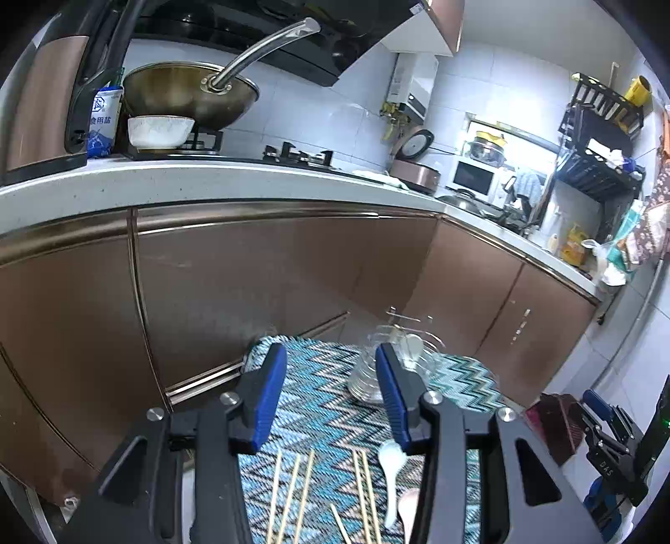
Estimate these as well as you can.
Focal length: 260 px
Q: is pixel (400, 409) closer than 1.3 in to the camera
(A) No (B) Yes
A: (A) No
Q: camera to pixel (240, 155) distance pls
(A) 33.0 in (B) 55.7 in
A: (A) 33.0 in
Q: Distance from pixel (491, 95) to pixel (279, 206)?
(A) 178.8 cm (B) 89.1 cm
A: (A) 178.8 cm
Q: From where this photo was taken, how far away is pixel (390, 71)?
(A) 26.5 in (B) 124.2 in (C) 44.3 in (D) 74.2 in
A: (C) 44.3 in
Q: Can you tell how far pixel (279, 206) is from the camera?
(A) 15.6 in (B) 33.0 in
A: (A) 15.6 in
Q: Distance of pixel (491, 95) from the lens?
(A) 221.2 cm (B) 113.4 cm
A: (B) 113.4 cm
